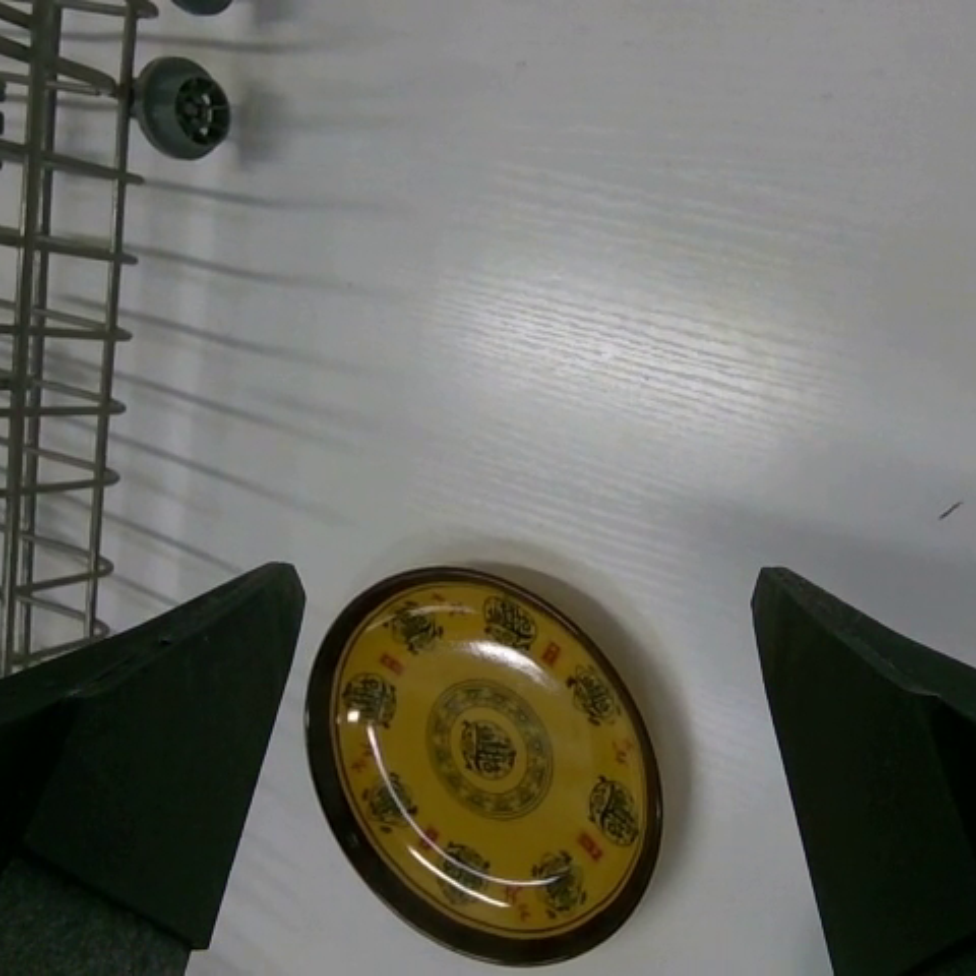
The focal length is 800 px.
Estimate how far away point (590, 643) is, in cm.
26.4
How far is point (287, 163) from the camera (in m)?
0.315
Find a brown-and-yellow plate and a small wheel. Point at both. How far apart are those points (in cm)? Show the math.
Brown-and-yellow plate: at (484, 771), depth ≈ 30.1 cm
Small wheel: at (181, 106), depth ≈ 29.3 cm
Difference in the image plane ≈ 27.2 cm
Depth difference = 30.1 - 29.3 = 0.8 cm
Total distance = √(difference in the image plane² + depth difference²) = √(27.2² + 0.8²) = 27.2 cm
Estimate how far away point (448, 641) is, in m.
0.301
